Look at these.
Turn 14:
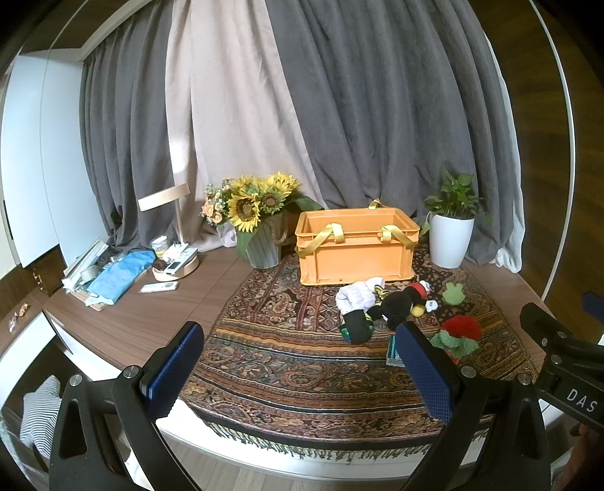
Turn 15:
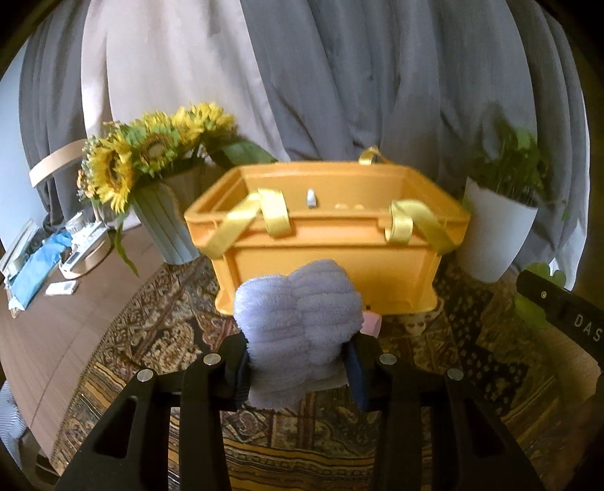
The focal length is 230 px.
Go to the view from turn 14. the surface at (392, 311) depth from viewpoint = 39.2 centimeters.
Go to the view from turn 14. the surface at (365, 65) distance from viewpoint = 51.0 centimeters.
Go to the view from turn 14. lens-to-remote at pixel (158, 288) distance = 63.1 centimeters.
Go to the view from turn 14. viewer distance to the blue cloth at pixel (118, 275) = 67.7 centimeters.
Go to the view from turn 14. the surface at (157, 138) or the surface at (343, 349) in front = The surface at (343, 349).
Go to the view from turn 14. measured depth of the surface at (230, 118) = 62.8 centimeters.
